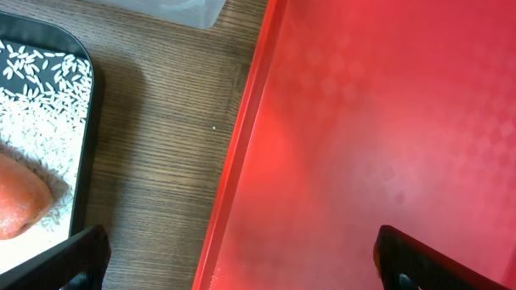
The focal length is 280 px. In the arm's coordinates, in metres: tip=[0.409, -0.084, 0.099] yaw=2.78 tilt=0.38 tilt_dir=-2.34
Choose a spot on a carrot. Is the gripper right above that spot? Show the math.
Carrot: pixel (2, 196)
Spot straight below the gripper: (220, 172)
Gap right in the picture ≈ -0.119 m
Gap up in the picture ≈ -0.002 m
Picture right, in the arm's axes = (cos(yaw), sin(yaw)) = (cos(2.78), sin(2.78)) = (-0.935, 0.354)
Picture up, in the arm's axes = (-sin(yaw), cos(yaw)) = (-0.354, -0.935)
Move = gap right × picture right + gap up × picture up = -0.119 × (-0.935, 0.354) + (-0.002) × (-0.354, -0.935) = (0.112, -0.040) m
Goal = tip + move = (0.409, -0.084) + (0.112, -0.040) = (0.521, -0.124) m
Distance to move = √(0.112² + (-0.040)²) = 0.119 m
Lined up (within 0.02 m)? 0.119 ≥ 0.02, so no
